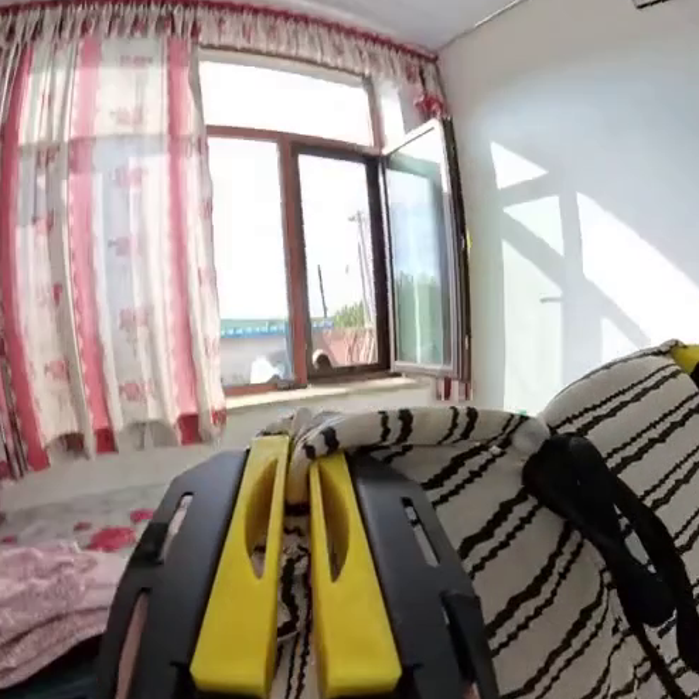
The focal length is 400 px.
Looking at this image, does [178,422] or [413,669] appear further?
[178,422]

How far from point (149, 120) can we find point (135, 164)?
0.210 metres

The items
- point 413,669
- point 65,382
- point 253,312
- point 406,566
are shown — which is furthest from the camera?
point 253,312

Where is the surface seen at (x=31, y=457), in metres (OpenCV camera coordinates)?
(-1.087, 0.318, 1.062)

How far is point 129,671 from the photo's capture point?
0.046 metres

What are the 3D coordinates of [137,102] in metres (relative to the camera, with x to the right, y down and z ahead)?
(-0.791, -1.037, 1.339)

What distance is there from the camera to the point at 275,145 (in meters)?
1.835

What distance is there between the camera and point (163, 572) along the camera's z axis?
0.214 ft

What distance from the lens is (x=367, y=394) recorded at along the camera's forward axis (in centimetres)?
189.8

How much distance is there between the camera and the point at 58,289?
1.177m

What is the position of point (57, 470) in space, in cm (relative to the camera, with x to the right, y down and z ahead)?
(-106.8, 39.5, 116.7)

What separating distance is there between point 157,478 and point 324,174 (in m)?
1.682

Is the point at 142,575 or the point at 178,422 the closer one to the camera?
the point at 142,575

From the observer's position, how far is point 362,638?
0.059 metres

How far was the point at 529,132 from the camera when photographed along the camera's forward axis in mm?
1766

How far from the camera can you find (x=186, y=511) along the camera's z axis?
0.081 metres

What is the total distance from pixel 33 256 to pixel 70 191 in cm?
27.1

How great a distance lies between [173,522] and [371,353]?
7.022ft

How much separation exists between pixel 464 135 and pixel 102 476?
234.6 cm

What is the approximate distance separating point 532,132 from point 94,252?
198.1 centimetres

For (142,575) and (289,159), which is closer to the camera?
(142,575)

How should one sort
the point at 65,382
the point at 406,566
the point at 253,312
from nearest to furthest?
the point at 406,566 < the point at 65,382 < the point at 253,312

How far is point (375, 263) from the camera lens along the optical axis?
87.79 inches
